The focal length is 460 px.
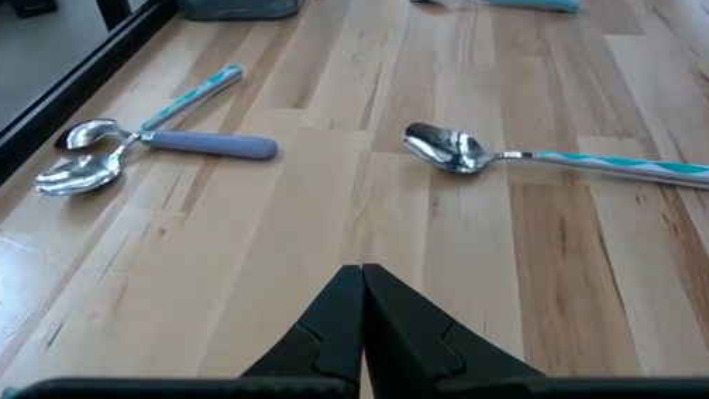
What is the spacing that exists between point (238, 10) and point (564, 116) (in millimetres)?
314

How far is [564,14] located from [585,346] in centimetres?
33.7

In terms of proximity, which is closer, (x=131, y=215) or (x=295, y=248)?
(x=295, y=248)

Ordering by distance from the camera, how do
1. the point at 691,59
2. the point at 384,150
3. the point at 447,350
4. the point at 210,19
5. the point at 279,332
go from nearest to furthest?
the point at 447,350 < the point at 279,332 < the point at 384,150 < the point at 691,59 < the point at 210,19

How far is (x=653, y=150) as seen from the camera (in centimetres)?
28.5

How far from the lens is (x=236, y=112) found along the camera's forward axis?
336 millimetres

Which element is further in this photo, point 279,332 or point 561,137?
point 561,137

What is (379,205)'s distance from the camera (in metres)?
0.260

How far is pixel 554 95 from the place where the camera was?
332mm

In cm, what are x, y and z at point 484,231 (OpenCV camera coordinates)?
(6.7, 1.7, 24.3)

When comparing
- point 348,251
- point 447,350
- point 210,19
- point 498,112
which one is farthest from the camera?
point 210,19

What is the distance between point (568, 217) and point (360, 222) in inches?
4.32

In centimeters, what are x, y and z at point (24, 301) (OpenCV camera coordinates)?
(-16.8, 5.2, 21.8)

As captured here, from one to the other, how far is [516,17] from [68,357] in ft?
1.411

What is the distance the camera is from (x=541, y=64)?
36.4 cm

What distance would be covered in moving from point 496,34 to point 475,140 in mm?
168

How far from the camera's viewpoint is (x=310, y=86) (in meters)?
0.356

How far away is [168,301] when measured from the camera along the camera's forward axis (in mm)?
216

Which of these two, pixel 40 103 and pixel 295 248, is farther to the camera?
pixel 40 103

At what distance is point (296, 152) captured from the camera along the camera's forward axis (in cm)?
29.8

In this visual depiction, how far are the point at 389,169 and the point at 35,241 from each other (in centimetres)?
21.0

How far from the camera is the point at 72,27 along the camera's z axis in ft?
8.911

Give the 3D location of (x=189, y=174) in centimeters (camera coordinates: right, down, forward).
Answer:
(-10.6, -1.6, 28.6)
